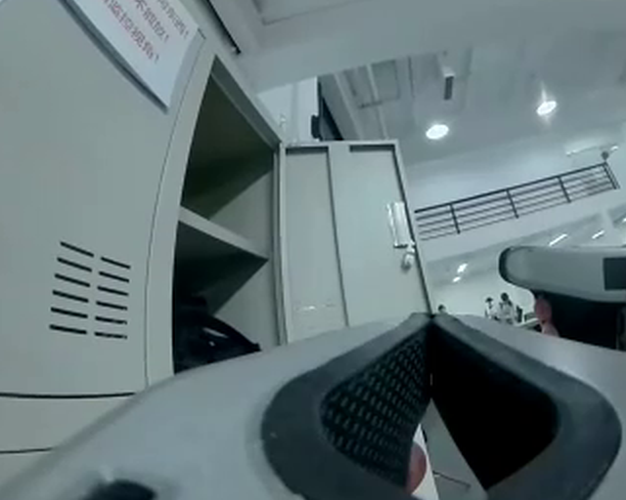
Query: Report the depth value at the spot at pixel [202, 133]. No need to be exact.
Result: 57 cm
Query: Work out how far the spot at pixel [503, 79] is from the camera's viewpoint. No need to be exact.
Result: 357 cm
Query: Do you think the spot at pixel [222, 51] or the spot at pixel [583, 161] is closer to the camera?
Result: the spot at pixel [222, 51]
Query: Farther one, the spot at pixel [220, 125] or the spot at pixel [188, 237]?
Result: the spot at pixel [220, 125]
